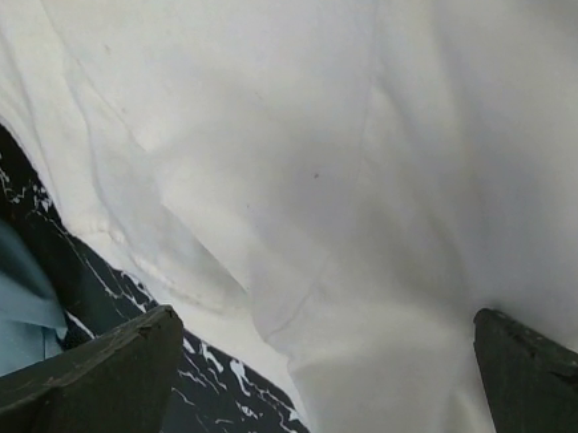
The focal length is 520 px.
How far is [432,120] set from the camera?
13.1 centimetres

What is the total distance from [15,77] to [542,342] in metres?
0.238

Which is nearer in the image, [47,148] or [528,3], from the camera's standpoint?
[528,3]

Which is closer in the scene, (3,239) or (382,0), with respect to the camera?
(382,0)

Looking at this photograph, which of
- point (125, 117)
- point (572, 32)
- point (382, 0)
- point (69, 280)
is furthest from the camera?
point (69, 280)

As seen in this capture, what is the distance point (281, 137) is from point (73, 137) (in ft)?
0.364

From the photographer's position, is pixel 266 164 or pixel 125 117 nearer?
pixel 266 164

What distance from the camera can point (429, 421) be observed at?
153 mm

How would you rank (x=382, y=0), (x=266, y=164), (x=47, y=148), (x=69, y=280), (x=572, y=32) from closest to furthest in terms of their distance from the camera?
(x=572, y=32) < (x=382, y=0) < (x=266, y=164) < (x=47, y=148) < (x=69, y=280)

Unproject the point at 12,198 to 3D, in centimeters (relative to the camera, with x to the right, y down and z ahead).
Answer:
(-16.4, -1.0, 32.4)

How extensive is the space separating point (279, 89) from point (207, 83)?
0.027 m

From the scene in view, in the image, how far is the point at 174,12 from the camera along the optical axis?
0.171 m

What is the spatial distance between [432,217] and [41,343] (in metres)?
0.303

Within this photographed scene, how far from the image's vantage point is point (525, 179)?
120mm

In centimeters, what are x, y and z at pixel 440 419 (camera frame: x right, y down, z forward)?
(4.7, 6.2, 15.2)

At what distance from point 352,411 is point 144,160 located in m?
0.120

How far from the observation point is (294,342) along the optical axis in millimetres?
173

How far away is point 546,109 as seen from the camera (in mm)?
113

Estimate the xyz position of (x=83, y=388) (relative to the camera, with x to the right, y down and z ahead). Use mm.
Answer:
(-36, 30, 92)

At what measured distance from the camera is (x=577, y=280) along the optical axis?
11.8 cm

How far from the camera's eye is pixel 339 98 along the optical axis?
0.147 meters

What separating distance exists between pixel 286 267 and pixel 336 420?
5.3 centimetres

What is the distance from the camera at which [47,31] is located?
0.712ft
